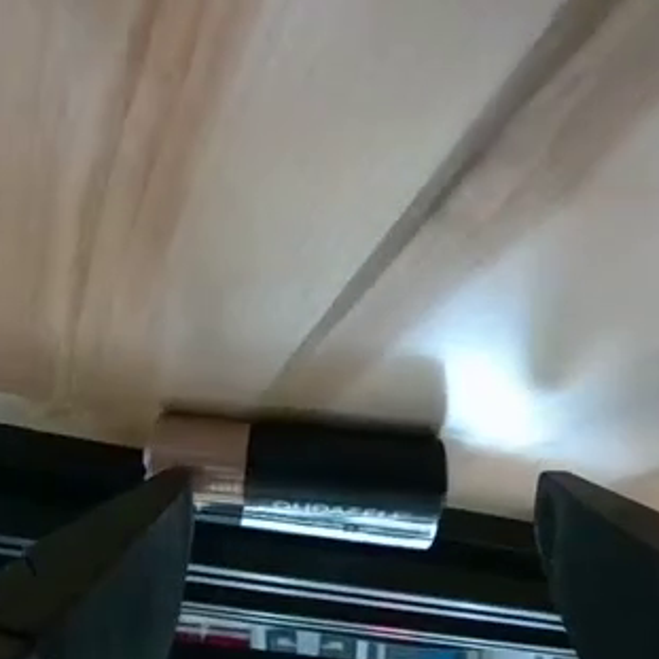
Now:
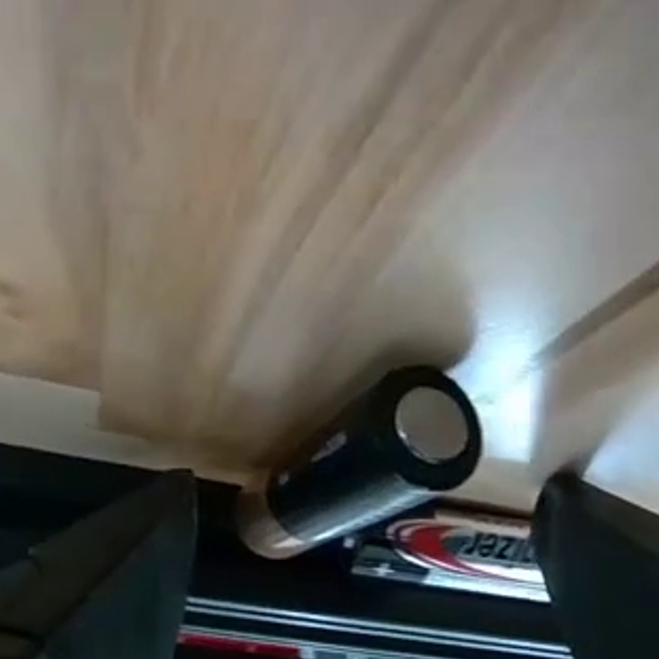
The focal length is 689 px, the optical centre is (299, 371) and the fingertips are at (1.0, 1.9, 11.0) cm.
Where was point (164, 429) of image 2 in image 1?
[36, 387]
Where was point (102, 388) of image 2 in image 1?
out of view
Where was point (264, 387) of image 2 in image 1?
[111, 342]
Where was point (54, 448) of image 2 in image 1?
out of view
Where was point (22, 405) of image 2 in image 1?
out of view
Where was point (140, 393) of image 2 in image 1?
[6, 350]
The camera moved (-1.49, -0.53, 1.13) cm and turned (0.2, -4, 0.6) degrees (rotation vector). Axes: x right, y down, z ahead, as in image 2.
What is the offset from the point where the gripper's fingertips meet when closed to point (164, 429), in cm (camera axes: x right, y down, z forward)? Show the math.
In image 1: (36, 387)
Lens distortion: small
Without the rotation = (36, 387) rotated by (-0.2, 4, -0.6) degrees = (90, 391)
Shift in x = 90 - 164 = -74 px
Pixels from centre = 90 - 299 = -209 px
Depth = (focal length * move right - pixels from centre * move ahead) / shift = (689 * (-1.49) - (-209) * 1.13) / (-74) = (-1026.61 - (-236.17)) / (-74) = -790.44 / (-74) = 10.7 cm
Right of the camera = (x - centre x) * depth / focal length = (164 - 299) * 10.7 / 689 = -2.1 cm
Down from the camera = (y - centre y) * depth / focal length = (429 - 371) * 10.7 / 689 = 0.9 cm
Offset = (right, down, depth) - fingertips = (-2.1, 0.9, 10.7) - (1.0, 1.9, 11.0) = (-3.1, -1.0, -0.3) cm
Would closing now pinch that exact spot? maybe
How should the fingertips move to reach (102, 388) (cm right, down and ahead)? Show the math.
In image 1: out of view, so can't triangulate
Depth by eye ≈ 9.2 cm
Right of the camera = (x - centre x) * depth / focal length = (102 - 299) * 9.2 / 689 = -2.6 cm
Down from the camera = (y - centre y) * depth / focal length = (388 - 371) * 9.2 / 689 = 0.2 cm
Offset = (right, down, depth) - fingertips = (-2.6, 0.2, 9.2) - (1.0, 1.9, 11.0) = (-3.6, -1.7, -1.8) cm
Would closing now pinch that exact spot? no
